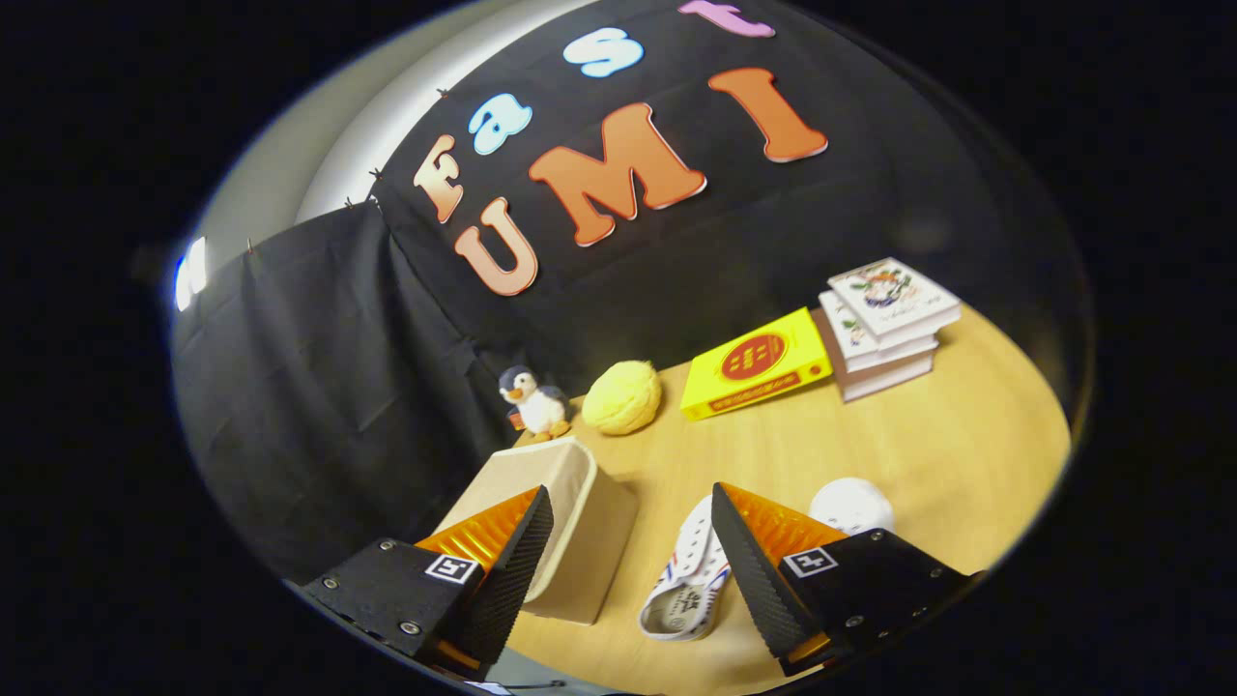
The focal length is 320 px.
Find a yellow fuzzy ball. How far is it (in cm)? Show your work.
Position in the image: (624, 394)
Endpoints: (585, 397), (660, 397)
Span in pixels = 660 − 585 = 75 px
Physical span ≈ 15.2 cm
Depth = focal length × physical span ÷ span in pixels = 320 × 15.2 ÷ 75 = 64.9 cm
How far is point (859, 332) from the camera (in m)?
0.42
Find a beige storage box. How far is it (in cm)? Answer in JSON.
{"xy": [590, 501], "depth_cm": 31.6}
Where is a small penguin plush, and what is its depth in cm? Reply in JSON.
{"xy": [538, 402], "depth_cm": 74.2}
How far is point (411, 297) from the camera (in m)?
0.99
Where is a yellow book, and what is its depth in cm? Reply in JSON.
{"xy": [775, 359], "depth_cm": 51.1}
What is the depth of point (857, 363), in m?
0.39
